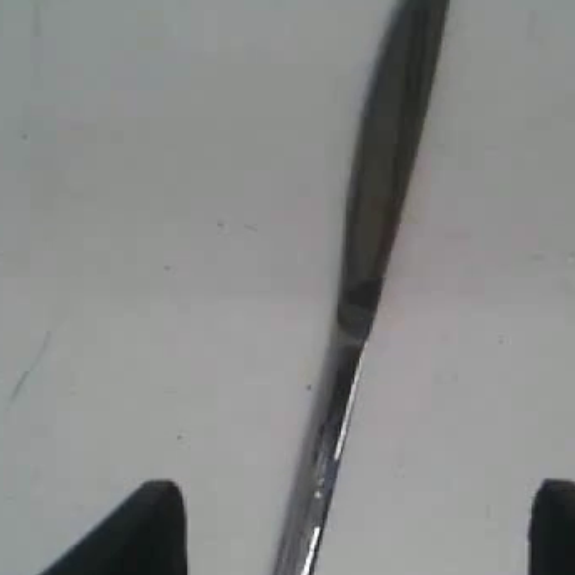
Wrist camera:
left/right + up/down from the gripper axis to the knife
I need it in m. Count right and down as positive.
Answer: [0.011, -0.044]
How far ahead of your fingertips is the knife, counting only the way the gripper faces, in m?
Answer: 0.135
